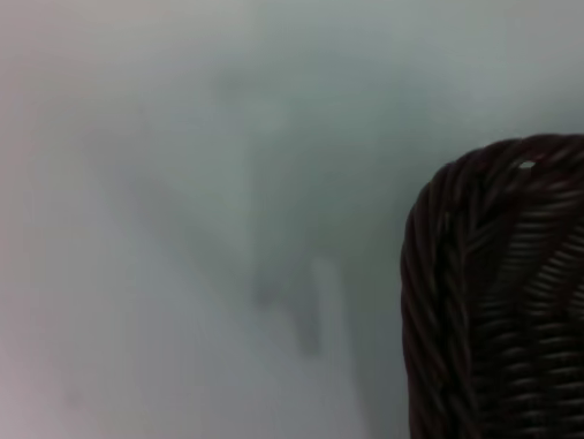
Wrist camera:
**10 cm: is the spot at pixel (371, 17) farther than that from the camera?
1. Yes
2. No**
1.

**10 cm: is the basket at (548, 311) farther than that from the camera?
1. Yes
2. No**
1.

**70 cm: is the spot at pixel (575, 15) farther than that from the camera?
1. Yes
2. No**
2.

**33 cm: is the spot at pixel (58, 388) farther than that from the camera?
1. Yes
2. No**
2.

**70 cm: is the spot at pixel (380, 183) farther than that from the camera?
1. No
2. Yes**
1.

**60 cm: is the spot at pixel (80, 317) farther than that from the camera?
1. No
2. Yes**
1.

